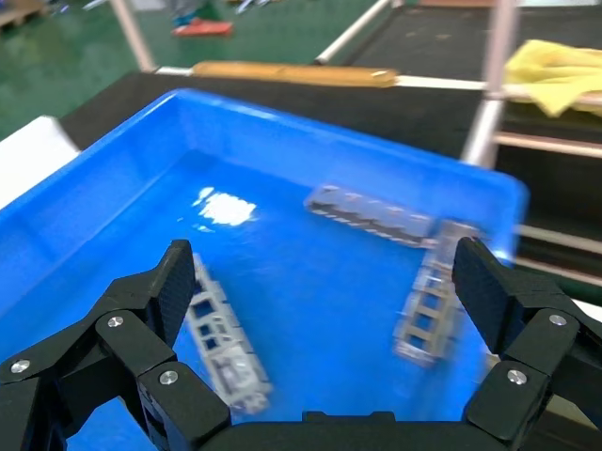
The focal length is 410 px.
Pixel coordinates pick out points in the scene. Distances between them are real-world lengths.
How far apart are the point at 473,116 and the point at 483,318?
0.454 m

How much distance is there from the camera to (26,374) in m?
0.088

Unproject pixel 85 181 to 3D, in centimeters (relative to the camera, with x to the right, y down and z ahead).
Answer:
(-19.9, -4.0, 37.4)

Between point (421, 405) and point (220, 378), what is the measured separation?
0.137 metres

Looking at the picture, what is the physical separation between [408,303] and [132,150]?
305 mm

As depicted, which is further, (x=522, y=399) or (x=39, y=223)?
(x=39, y=223)

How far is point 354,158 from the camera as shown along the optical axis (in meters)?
0.386

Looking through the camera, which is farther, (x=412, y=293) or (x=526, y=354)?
(x=412, y=293)

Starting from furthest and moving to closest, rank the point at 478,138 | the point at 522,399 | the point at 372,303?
1. the point at 478,138
2. the point at 372,303
3. the point at 522,399

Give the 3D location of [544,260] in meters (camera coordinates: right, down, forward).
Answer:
(0.664, 0.097, 1.114)

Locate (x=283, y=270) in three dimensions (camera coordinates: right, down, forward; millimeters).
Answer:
(-16, 40, 362)

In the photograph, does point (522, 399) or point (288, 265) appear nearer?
point (522, 399)

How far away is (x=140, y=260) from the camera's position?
14.64 inches

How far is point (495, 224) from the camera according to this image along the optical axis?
1.078 feet

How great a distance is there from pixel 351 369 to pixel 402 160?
0.182m

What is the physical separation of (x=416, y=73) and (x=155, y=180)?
0.895 metres

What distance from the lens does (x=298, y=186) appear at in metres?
0.436

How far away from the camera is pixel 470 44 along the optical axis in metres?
1.194

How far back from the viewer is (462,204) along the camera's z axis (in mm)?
352

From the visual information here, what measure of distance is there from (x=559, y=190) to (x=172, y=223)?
1187mm

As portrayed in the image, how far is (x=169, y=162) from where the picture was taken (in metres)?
0.463

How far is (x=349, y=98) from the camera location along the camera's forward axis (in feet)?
1.943

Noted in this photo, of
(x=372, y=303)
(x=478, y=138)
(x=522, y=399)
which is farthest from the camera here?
(x=478, y=138)
